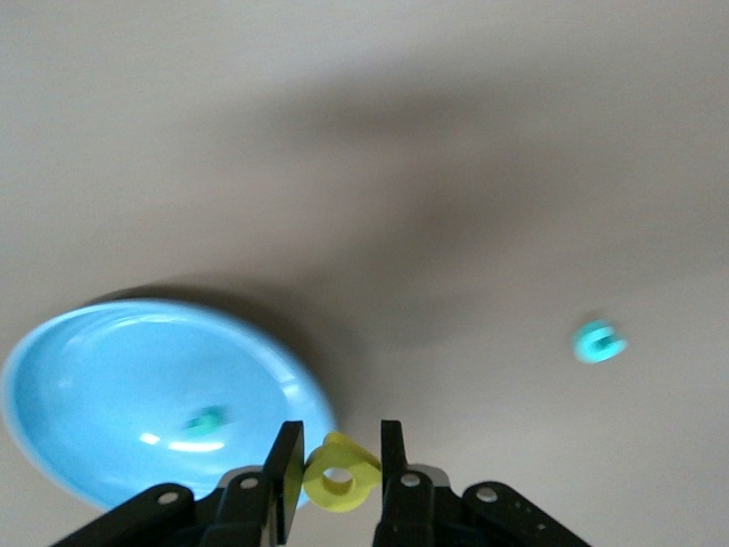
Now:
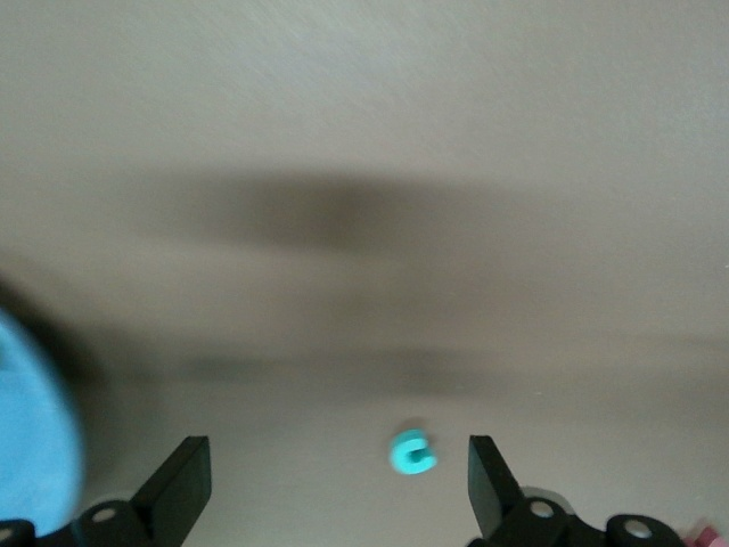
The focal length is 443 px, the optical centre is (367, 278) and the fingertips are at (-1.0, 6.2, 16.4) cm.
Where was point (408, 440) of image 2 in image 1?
[590, 332]
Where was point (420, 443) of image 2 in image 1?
[604, 332]
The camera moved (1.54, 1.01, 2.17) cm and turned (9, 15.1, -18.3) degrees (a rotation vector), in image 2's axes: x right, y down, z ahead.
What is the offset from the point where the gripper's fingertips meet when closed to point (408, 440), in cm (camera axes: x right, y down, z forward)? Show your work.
Match in image 1: (590, 332)
Lens distortion: small, but the shift is too small to rely on once the turn is undone
Depth by eye: about 23.9 cm
Right of the camera = (x - centre x) * depth / focal length = (408 - 367) * 23.9 / 443 = 2.2 cm
Down from the camera = (y - centre y) * depth / focal length = (440 - 278) * 23.9 / 443 = 8.7 cm
Offset = (right, down, depth) - fingertips = (2.2, 8.7, 23.9) - (-1.0, 6.2, 16.4) = (3.2, 2.5, 7.5) cm
Would the fingertips close on that exact spot? no
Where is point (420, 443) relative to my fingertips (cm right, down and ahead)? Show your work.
Match in image 1: (604, 332)
Lens distortion: small
Corrected for the turn = (604, 332) rotated by (-9, -15.1, 18.3) degrees = (441, 447)
Shift in x = 441 - 420 = 21 px
Pixels from centre = 441 - 367 = 74 px
Depth = (focal length * move right - pixels from centre * move ahead) / shift = (443 * 1.54 - 74 * 2.17) / 21 = (682.22 - 160.58) / 21 = 521.64 / 21 = 24.8 cm
Right of the camera = (x - centre x) * depth / focal length = (420 - 367) * 24.8 / 443 = 3.0 cm
Down from the camera = (y - centre y) * depth / focal length = (443 - 278) * 24.8 / 443 = 9.2 cm
Offset = (right, down, depth) - fingertips = (3.0, 9.2, 24.8) - (-1.0, 6.2, 16.4) = (4.0, 3.0, 8.4) cm
Would the fingertips close on that exact spot? no
